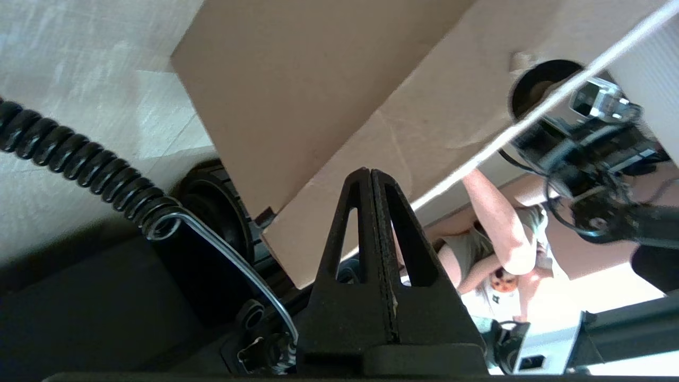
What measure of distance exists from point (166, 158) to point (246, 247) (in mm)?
121

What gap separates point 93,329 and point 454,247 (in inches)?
47.42

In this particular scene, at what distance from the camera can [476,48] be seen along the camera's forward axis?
0.391 feet

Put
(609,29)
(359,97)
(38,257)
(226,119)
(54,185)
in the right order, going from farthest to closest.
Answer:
1. (38,257)
2. (54,185)
3. (226,119)
4. (359,97)
5. (609,29)

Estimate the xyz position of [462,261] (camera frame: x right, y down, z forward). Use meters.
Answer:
(0.471, 0.250, 1.307)

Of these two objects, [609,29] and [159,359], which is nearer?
[609,29]

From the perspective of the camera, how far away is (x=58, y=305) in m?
0.324

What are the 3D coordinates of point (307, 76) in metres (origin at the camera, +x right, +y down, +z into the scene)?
(-0.015, -0.055, 0.160)

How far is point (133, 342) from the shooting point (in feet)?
1.072

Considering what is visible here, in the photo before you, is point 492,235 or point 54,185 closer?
point 54,185

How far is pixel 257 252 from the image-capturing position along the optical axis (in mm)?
374

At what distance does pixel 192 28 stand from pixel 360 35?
119 mm

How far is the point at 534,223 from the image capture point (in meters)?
1.224

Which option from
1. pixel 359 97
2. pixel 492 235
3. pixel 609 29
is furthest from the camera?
pixel 492 235

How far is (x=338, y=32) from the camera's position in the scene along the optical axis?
14.7cm

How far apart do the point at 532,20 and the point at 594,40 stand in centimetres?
1.9

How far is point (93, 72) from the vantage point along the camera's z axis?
0.198 m

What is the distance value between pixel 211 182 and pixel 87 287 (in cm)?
15.6

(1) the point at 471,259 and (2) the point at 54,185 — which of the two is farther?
(1) the point at 471,259

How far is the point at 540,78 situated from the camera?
0.115m

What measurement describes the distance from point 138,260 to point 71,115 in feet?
0.632

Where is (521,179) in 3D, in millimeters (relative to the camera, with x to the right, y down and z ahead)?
(652, -57, 1222)

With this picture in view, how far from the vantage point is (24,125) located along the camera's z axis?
156 millimetres
